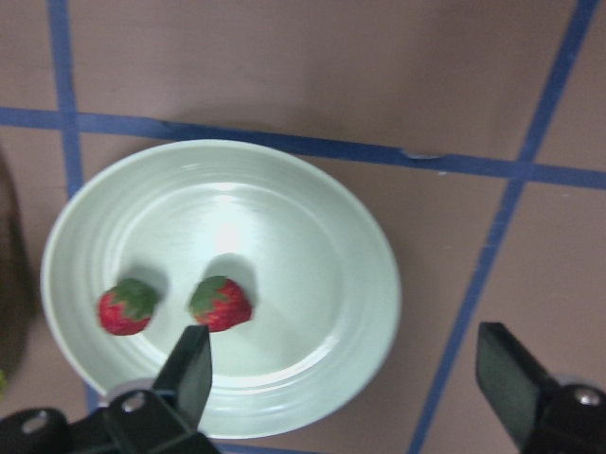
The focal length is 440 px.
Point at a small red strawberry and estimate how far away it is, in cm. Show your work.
Location: (220, 305)
Edges: (193, 316), (242, 291)
Size in pixels = sqrt((242 - 193)^2 + (316 - 291)^2) = 55 px
True size: about 3.0 cm
Depth = focal length * true size / size in pixels = 440 * 3.0 / 55 = 24.0 cm
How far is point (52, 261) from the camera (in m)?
0.237
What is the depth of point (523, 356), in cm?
11.9
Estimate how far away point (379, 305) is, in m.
0.252
